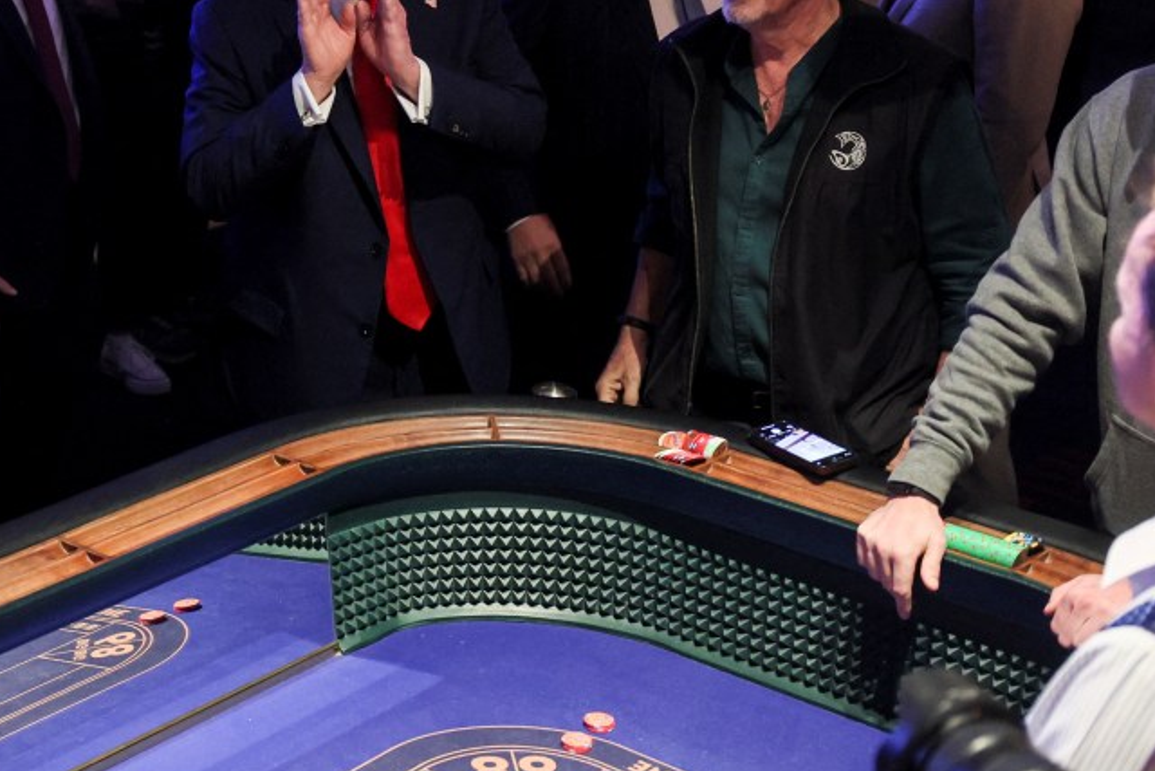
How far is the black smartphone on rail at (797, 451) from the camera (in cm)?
254.9
